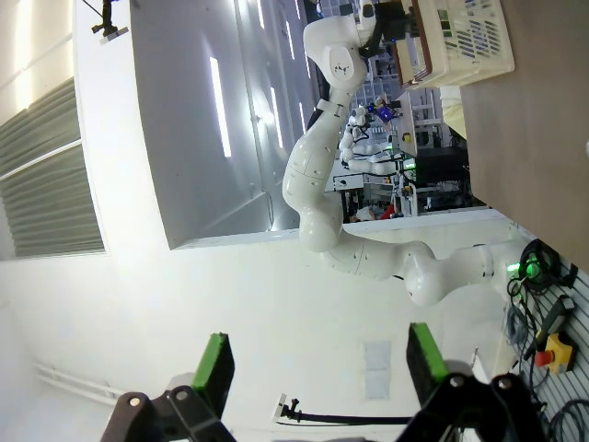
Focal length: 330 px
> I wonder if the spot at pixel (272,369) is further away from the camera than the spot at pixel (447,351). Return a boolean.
True
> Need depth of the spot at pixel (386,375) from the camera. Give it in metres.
About 2.1 m.
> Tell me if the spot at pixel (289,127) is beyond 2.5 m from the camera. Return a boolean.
True
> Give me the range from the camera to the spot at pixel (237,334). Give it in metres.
About 2.2 m.
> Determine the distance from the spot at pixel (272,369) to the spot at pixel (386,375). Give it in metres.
About 0.8 m.
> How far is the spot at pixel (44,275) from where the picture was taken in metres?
About 2.6 m.
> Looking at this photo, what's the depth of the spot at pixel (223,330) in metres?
About 2.2 m.
